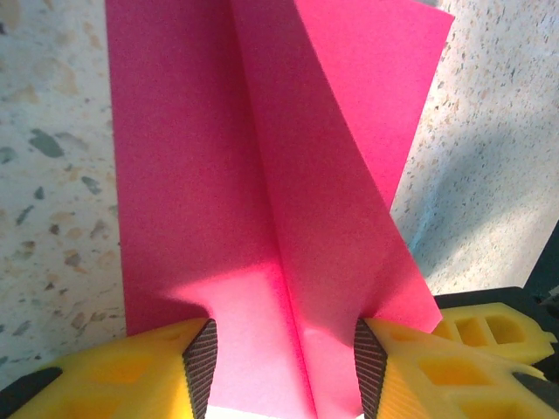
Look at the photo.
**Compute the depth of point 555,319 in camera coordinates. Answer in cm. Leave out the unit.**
12.1

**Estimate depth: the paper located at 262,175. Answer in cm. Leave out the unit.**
8.3

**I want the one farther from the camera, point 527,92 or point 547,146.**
point 547,146

